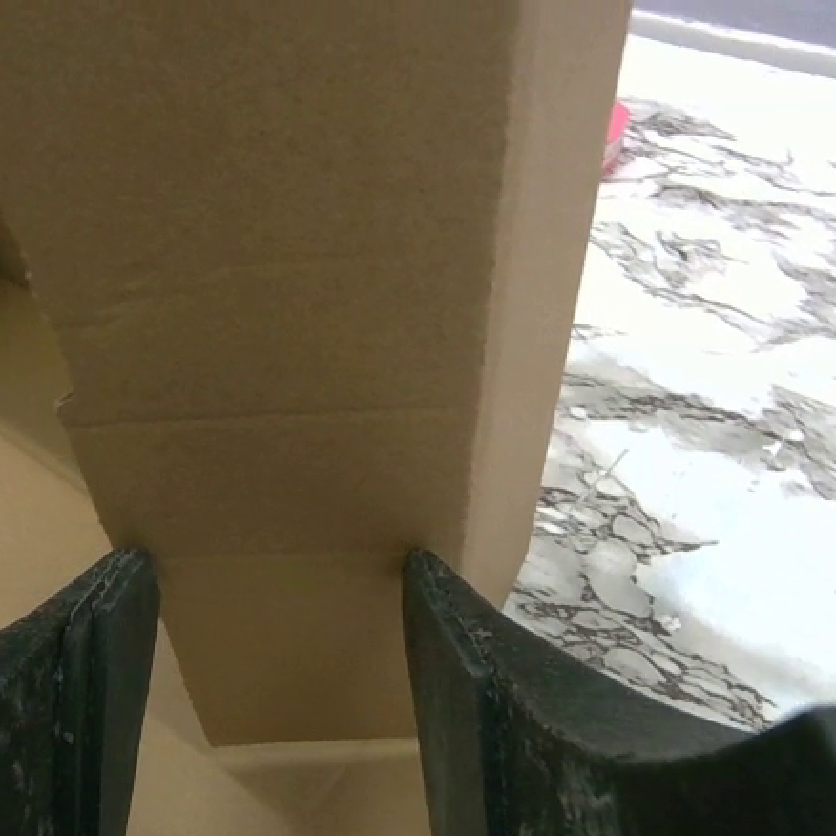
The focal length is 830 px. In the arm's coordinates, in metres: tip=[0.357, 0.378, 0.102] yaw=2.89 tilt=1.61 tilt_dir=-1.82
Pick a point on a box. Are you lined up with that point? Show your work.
Box: at (273, 189)
Spot straight below the gripper: (275, 568)
Gap right in the picture ≈ 0.009 m
Gap up in the picture ≈ 0.002 m
Picture right, in the arm's axes = (cos(yaw), sin(yaw)) = (cos(2.89), sin(2.89)) = (-0.969, 0.249)
Picture up, in the arm's axes = (-sin(yaw), cos(yaw)) = (-0.249, -0.969)
Move = gap right × picture right + gap up × picture up = 0.009 × (-0.969, 0.249) + 0.002 × (-0.249, -0.969) = (-0.009, 0.000) m
Goal = tip + move = (0.357, 0.378) + (-0.009, 0.000) = (0.348, 0.378) m
Length of the move = √((-0.009)² + 0.000²) = 0.009 m
Lined up (within 0.02 m)? 0.009 < 0.02, so yes
